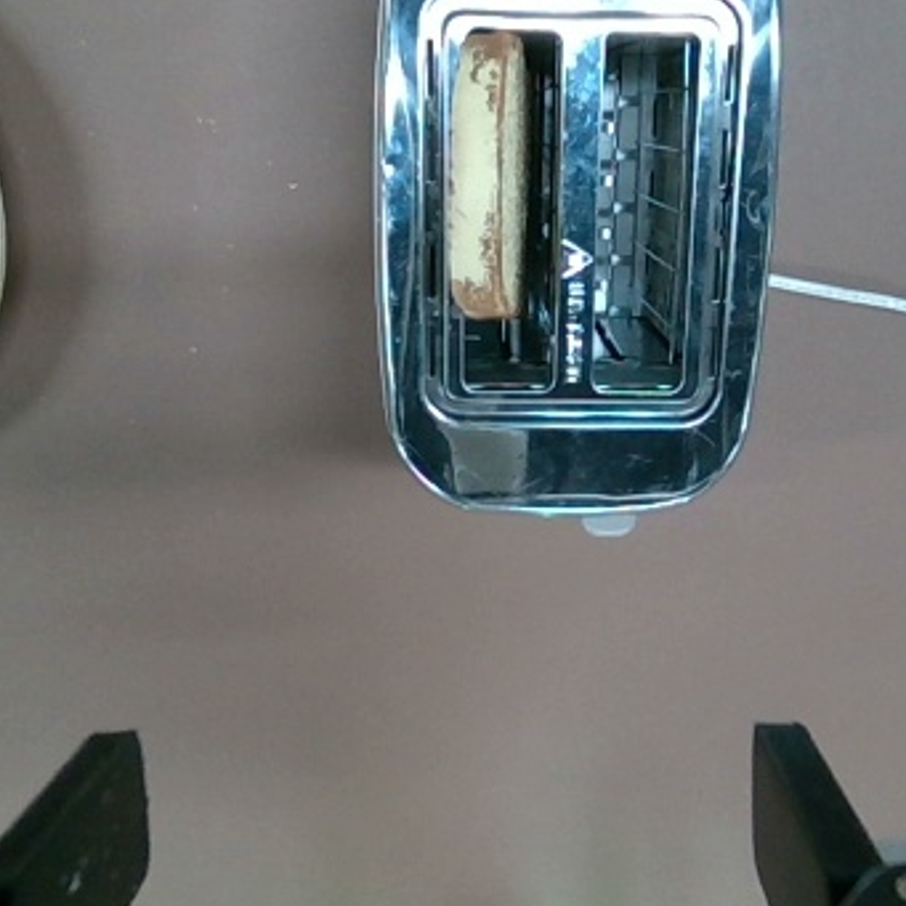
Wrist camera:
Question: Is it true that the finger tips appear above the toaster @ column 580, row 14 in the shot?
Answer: no

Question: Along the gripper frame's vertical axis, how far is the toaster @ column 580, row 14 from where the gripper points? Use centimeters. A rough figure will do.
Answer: up 16 centimetres

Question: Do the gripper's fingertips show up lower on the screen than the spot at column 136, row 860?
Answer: no

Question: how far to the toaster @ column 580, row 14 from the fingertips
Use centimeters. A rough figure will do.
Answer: 29 centimetres

